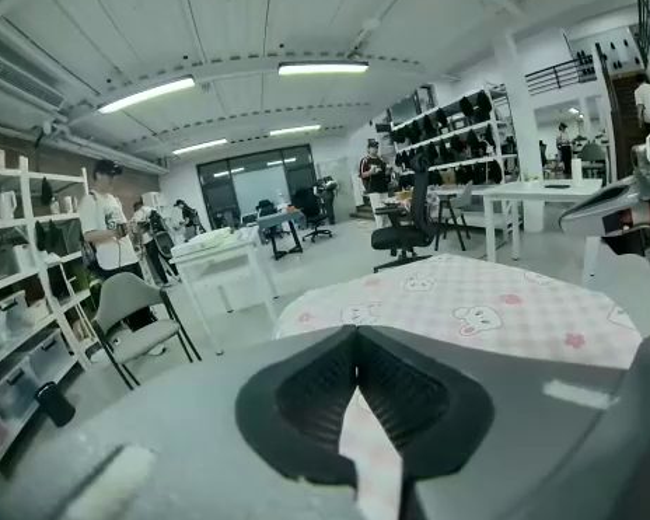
Tell me the distance from the viewpoint to point (234,251). Roughly is fine.
135 centimetres
Find the distance between point (185,250) and the camera. Roughly is fine.
127 centimetres
how far is point (185,250) from point (499,168) in real life
Roughly is fine.
295 centimetres
What is the distance between point (353,267) and point (234,251), measured point to point? Roughly is fine.
148 centimetres
For this photo, is point (210,243) or point (353,267) closer to the camera?
point (210,243)
So how far away from us is point (499,168) in this picture? Roughly is fine.
169 centimetres
Along the viewing direction, how far away is point (341,55)? Roughly is fine.
193 centimetres
If I'm looking through this camera, how far away is point (321,89)? Roughly is fine.
278 centimetres
